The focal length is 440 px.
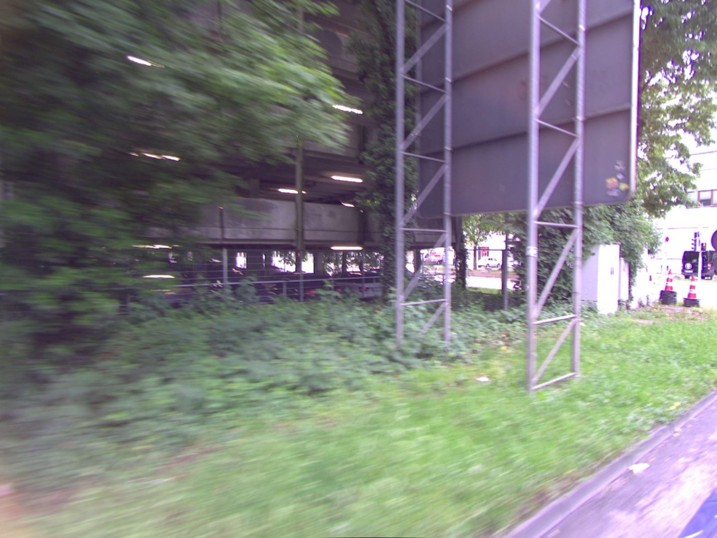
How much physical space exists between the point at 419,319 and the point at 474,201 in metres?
3.20

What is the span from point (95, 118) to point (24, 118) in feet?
1.82

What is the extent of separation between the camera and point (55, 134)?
12.8 feet

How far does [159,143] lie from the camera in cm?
414

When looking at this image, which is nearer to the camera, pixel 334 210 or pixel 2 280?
pixel 2 280

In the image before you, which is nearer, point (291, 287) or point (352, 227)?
point (291, 287)

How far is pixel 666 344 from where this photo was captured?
6.37 meters

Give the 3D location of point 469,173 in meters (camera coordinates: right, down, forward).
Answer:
(1.62, -1.34, 6.40)

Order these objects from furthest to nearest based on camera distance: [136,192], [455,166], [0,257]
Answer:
1. [455,166]
2. [136,192]
3. [0,257]

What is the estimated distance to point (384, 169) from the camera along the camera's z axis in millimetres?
11708

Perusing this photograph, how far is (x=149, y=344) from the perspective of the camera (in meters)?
8.30

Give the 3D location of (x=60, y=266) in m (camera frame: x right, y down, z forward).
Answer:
(-2.46, -0.03, 3.78)

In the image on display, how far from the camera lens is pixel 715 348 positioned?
251 inches

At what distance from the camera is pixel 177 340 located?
7.52 meters

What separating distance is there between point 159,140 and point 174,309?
31.5 feet

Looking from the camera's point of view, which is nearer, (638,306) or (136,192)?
(136,192)

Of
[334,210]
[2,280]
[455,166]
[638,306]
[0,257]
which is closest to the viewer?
[2,280]

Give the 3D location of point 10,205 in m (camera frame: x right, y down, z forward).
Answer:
(-2.58, -0.45, 3.42)

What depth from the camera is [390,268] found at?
1211 centimetres

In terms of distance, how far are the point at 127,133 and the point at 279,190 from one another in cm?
2088

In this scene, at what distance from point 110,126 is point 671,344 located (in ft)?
25.3

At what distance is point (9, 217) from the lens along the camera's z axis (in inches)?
135

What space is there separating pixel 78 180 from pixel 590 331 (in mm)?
7762
